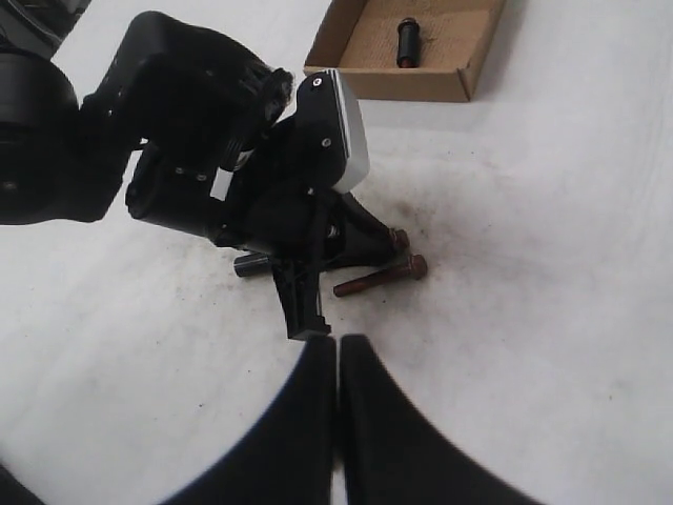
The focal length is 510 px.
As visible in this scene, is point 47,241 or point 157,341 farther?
point 47,241

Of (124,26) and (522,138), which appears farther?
(124,26)

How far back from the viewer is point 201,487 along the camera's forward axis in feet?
0.21

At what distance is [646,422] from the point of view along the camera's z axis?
288mm

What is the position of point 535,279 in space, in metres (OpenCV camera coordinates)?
(0.134, 0.033, 0.348)

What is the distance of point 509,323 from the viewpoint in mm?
343

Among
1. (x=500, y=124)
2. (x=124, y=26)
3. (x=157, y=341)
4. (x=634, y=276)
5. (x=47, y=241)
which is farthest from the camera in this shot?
(x=124, y=26)

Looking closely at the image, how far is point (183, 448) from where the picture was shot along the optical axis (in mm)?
404

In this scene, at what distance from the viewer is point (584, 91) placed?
0.40m

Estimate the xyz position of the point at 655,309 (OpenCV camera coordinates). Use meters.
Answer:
(0.190, 0.048, 0.310)

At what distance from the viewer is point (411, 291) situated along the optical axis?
1.254 ft

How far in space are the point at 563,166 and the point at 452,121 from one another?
99 millimetres

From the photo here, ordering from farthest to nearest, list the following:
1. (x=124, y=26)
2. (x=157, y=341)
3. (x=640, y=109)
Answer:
(x=124, y=26) → (x=157, y=341) → (x=640, y=109)

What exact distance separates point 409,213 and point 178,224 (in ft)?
0.65

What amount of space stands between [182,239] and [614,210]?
0.37 metres

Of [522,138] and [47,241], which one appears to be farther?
[47,241]

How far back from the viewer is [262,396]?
396 millimetres

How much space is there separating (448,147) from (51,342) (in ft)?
1.40

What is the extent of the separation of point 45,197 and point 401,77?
0.945 ft

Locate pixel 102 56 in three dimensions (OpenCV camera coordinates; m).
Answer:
(-0.331, -0.246, 0.740)

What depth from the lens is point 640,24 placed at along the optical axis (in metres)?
0.40

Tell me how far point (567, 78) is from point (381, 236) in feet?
0.64

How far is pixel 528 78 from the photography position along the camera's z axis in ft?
1.38
